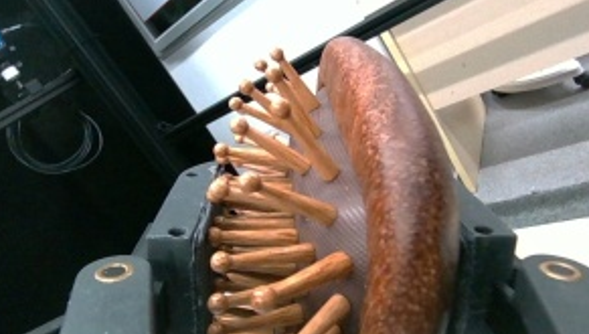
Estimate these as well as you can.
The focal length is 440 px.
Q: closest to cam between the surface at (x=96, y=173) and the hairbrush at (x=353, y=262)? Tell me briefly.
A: Looks like the hairbrush at (x=353, y=262).
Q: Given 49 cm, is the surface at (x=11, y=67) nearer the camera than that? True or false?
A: False
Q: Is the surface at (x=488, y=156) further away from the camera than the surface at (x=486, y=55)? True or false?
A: True
